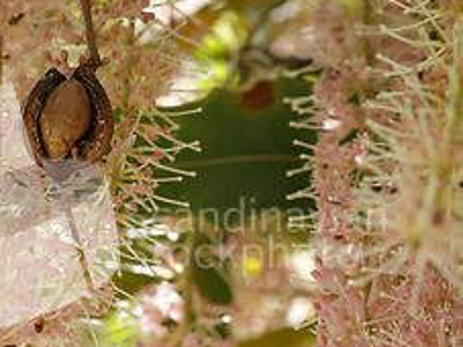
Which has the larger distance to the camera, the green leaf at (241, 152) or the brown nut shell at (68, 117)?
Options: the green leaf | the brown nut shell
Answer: the green leaf
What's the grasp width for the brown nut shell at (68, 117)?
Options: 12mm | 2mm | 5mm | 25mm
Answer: 25mm
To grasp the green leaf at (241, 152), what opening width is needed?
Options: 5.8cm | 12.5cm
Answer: 5.8cm
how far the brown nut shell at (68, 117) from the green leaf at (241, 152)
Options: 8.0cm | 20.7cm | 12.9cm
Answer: 20.7cm
